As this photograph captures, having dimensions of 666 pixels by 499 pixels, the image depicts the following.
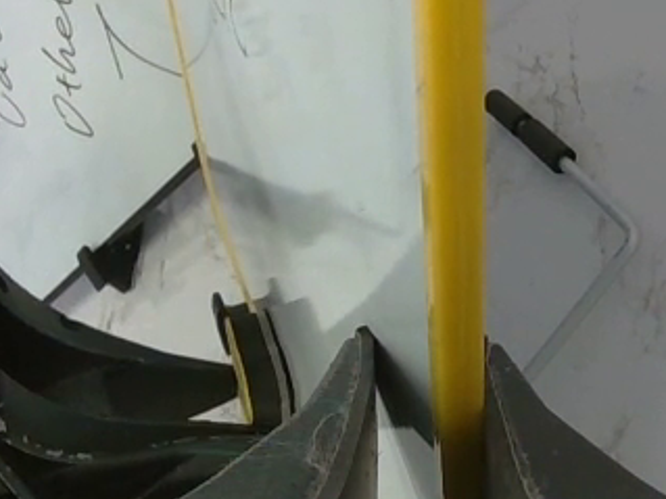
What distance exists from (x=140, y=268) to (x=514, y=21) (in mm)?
331

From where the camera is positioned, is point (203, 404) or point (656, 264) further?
point (203, 404)

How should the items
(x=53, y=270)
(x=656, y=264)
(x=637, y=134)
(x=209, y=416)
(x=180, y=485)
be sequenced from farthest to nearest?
(x=53, y=270), (x=209, y=416), (x=180, y=485), (x=637, y=134), (x=656, y=264)

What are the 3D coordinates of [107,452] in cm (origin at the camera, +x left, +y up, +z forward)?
(7.1, -6.4, 26.9)

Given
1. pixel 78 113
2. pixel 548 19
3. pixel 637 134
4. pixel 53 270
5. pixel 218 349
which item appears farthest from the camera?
pixel 53 270

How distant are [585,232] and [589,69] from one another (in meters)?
0.067

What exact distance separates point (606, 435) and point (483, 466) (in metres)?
0.142

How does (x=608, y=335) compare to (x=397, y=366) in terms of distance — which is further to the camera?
(x=608, y=335)

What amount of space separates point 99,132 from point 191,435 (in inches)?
11.28

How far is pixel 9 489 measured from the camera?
253 mm

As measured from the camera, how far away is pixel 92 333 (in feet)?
1.011

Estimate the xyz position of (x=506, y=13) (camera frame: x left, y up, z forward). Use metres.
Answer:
(-0.076, 0.103, 0.349)

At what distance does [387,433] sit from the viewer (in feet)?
0.508

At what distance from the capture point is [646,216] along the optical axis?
0.256 m

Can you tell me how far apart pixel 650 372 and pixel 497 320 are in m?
0.068

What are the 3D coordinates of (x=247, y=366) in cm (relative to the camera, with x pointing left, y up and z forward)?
(3.2, -4.5, 32.0)

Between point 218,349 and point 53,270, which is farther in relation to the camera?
point 53,270

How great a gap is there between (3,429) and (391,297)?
14.1 cm

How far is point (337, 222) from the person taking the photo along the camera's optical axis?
7.03 inches

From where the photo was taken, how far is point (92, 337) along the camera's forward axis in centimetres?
30.7

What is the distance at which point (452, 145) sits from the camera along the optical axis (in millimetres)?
94

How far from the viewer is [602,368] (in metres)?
0.250

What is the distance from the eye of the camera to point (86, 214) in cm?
56.4
